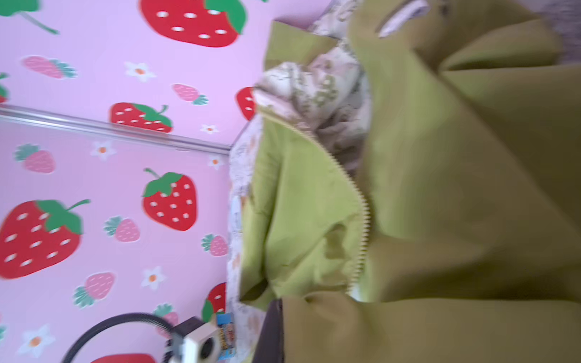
Could you estimate how far the zipper teeth near column 365, row 225 is from the camera?
=> 21 cm
Please compare the surface at column 20, row 157 and the surface at column 292, row 26 and say which is nearer to the camera.
=> the surface at column 292, row 26
Estimate how far from the lens the surface at column 496, row 151 is.
=> 11 cm
